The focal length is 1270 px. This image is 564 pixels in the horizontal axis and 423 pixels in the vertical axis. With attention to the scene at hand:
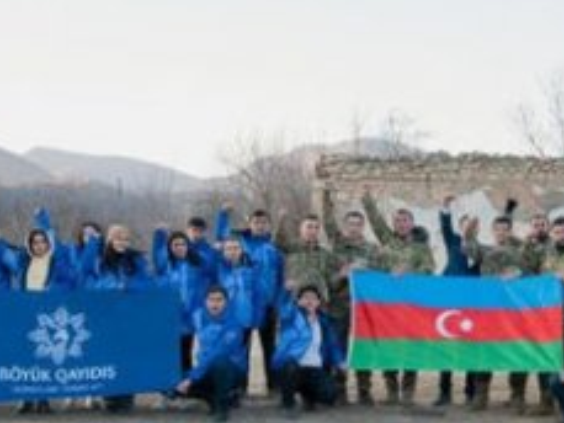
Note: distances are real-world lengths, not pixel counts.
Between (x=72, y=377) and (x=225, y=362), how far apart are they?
53.5 inches

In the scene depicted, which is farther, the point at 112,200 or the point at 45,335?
the point at 112,200

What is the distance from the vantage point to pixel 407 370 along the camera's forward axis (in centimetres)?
1169

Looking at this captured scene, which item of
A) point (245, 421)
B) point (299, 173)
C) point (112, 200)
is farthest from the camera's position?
point (112, 200)

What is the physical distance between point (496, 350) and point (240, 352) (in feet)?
7.62

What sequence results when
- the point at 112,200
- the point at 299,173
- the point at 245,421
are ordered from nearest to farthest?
the point at 245,421
the point at 299,173
the point at 112,200

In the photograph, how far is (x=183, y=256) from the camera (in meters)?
11.7

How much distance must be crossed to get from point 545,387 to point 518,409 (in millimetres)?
340

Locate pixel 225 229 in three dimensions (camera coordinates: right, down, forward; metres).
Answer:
(-0.52, 0.17, 11.80)

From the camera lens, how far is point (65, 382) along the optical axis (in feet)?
36.5

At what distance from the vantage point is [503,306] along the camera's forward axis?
37.6 ft

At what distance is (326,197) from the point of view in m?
23.4

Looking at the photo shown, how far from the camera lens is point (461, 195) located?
23.8 metres

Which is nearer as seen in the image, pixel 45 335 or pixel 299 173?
pixel 45 335

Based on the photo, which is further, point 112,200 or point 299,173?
point 112,200

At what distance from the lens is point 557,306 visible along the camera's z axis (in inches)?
440

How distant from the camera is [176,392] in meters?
11.3

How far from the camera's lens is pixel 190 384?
1107cm

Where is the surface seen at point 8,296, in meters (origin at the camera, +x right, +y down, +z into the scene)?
(-2.32, 0.73, 11.07)

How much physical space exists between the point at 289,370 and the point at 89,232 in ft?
7.43

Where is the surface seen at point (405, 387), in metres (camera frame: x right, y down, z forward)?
(1.17, 1.68, 12.01)

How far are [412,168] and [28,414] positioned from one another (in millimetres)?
13873

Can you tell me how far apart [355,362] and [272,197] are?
984 inches
